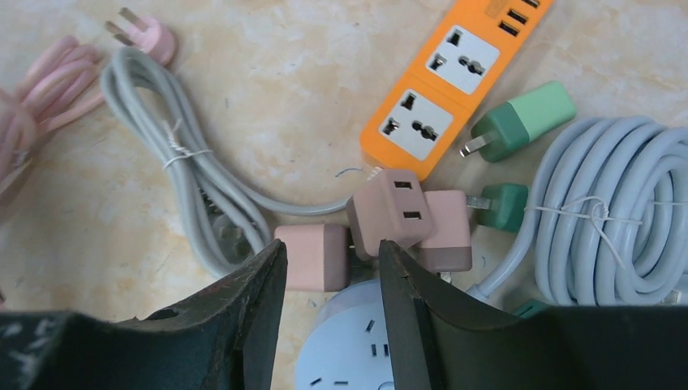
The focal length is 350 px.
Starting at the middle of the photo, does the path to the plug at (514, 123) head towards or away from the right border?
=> Towards
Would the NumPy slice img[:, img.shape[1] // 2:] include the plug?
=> Yes
